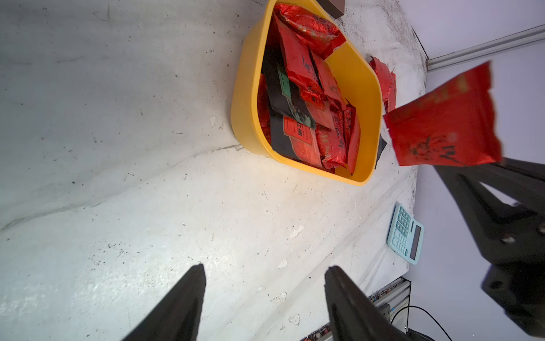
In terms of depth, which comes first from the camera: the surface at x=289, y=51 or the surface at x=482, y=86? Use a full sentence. Of the surface at x=289, y=51 and the surface at x=482, y=86, the camera is closer to the surface at x=482, y=86.
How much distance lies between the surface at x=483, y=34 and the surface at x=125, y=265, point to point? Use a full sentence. The distance separating the surface at x=483, y=34 and the surface at x=125, y=265 is roughly 0.966 meters.
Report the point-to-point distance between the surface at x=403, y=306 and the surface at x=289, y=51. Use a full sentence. The surface at x=403, y=306 and the surface at x=289, y=51 are 0.828 meters apart.
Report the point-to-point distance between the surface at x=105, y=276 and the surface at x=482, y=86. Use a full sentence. As the crow flies, the surface at x=105, y=276 to the surface at x=482, y=86 is 0.282 meters.
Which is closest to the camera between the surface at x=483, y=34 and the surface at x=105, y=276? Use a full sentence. Between the surface at x=483, y=34 and the surface at x=105, y=276, the one that comes first in depth is the surface at x=105, y=276.
